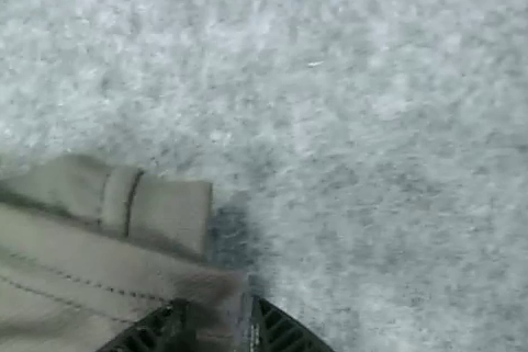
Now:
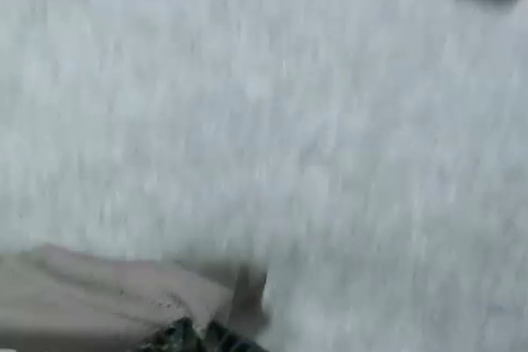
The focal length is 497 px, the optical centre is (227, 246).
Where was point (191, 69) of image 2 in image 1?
out of view
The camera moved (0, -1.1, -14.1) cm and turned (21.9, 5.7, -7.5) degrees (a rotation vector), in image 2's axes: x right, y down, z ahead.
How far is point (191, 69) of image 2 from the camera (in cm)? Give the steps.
Same point in image 1: out of view, so can't triangulate
Estimated depth: about 30.0 cm
